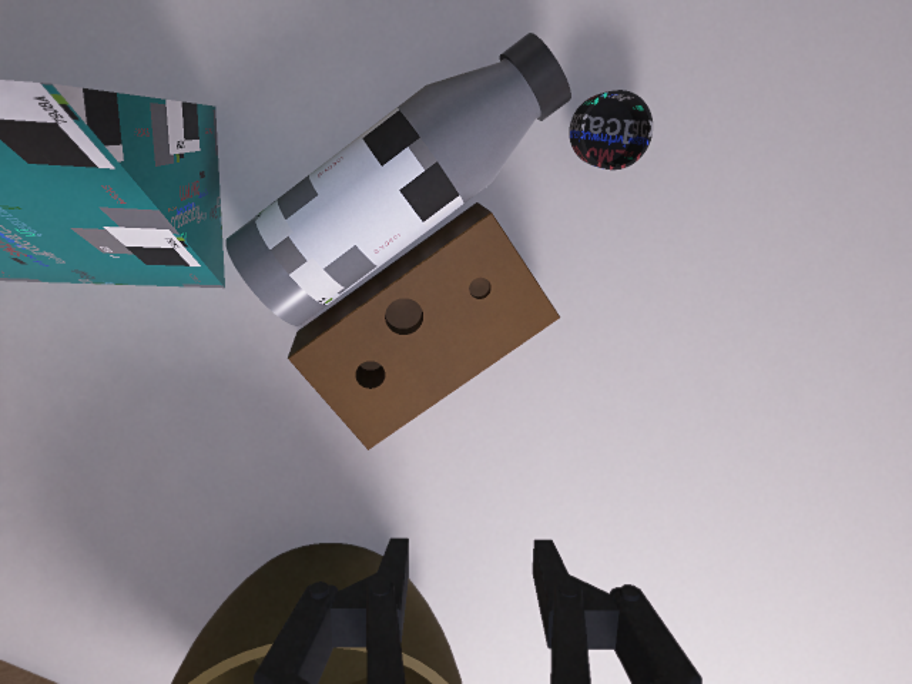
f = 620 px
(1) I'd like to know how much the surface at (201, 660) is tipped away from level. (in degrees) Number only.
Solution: 88
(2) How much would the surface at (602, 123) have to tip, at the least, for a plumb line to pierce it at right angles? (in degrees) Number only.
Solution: 0
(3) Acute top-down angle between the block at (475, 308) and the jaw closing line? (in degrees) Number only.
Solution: 35
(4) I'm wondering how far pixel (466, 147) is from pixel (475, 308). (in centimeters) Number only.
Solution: 6.5
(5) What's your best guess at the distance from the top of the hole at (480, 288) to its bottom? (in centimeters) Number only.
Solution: 0.4
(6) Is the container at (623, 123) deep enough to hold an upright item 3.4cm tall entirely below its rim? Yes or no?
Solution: no
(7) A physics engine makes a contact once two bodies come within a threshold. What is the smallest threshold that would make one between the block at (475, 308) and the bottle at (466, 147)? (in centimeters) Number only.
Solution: 0.6
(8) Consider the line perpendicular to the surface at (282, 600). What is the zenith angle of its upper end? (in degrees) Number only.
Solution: 83
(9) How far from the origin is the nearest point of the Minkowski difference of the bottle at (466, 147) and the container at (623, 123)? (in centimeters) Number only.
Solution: 1.0
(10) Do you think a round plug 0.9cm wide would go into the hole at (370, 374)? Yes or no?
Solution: yes
